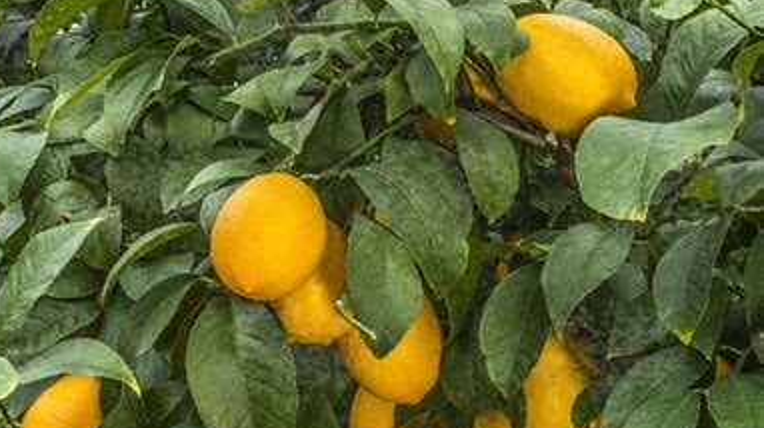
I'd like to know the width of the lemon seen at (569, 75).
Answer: About 0.07 m
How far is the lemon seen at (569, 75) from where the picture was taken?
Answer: About 1.55 m
